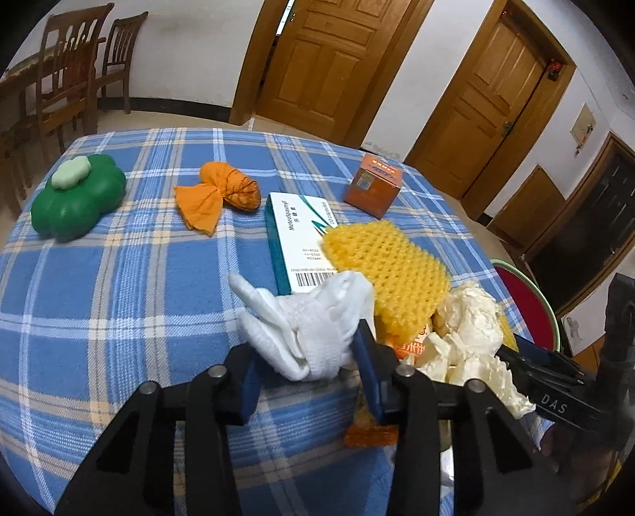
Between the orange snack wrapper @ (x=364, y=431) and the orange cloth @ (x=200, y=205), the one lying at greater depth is the orange cloth.
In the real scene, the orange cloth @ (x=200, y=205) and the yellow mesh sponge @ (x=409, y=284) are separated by 0.151 m, point to point.
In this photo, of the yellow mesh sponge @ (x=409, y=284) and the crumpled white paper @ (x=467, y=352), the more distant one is the yellow mesh sponge.
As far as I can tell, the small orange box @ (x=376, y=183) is 0.215 m from the camera.
